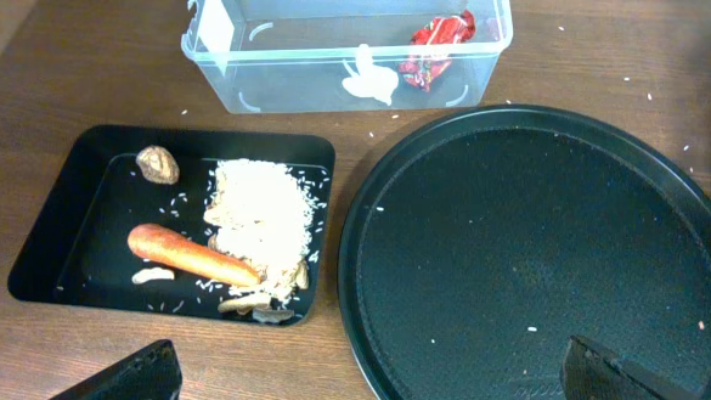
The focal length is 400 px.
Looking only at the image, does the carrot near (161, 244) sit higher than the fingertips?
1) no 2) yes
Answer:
2
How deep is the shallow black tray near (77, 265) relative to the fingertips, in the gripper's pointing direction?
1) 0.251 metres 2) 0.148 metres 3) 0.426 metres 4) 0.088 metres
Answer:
1
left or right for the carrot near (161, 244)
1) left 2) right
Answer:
1
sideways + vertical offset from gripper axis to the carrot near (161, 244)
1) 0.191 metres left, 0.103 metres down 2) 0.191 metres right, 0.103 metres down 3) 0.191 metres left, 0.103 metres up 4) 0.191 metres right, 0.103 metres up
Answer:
1
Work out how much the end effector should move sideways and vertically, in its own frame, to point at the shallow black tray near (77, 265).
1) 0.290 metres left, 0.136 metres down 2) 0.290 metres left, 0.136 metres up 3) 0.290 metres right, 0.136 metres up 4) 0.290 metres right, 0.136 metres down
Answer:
1
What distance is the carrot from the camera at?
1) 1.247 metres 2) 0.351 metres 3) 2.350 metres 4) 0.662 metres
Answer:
2
